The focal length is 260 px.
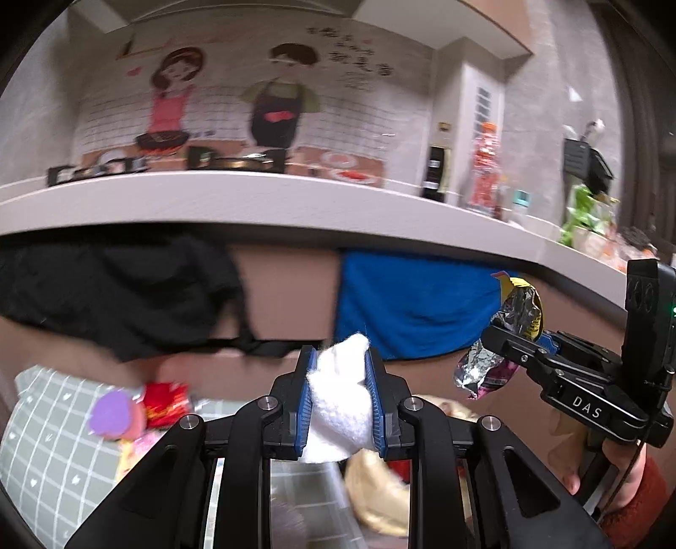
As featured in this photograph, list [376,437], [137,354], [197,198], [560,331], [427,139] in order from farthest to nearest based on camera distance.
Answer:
1. [427,139]
2. [560,331]
3. [137,354]
4. [197,198]
5. [376,437]

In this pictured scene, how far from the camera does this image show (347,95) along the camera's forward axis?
708 mm

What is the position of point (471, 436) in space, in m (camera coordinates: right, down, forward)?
(0.042, 0.048, 0.064)

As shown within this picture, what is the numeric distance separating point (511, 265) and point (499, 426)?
0.452m

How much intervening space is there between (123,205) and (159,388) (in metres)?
0.260

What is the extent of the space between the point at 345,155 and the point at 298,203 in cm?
64.9

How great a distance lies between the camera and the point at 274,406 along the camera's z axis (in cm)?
7.5

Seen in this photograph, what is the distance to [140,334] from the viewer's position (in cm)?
27.3

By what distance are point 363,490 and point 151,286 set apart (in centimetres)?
38.0

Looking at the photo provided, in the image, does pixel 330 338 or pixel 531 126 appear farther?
pixel 531 126

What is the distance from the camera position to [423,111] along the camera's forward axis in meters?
0.783

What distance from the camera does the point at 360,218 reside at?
0.283 m

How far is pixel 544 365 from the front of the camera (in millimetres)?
116

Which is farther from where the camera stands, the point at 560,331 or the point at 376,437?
the point at 560,331

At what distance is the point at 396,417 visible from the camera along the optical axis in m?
0.072

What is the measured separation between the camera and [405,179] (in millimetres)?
883

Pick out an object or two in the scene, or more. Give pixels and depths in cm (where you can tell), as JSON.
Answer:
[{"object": "green checked cloth", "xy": [47, 431]}, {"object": "bench", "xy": [254, 203], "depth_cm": 24.6}, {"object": "wall mural", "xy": [237, 93], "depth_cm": 61.9}, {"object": "crumpled white tissue", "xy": [338, 401], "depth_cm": 8.8}, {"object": "red packet", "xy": [165, 403], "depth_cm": 27.4}, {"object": "black cloth", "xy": [118, 292], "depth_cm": 24.6}]

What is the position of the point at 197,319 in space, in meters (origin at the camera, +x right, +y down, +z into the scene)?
(-0.178, 0.042, 0.289)
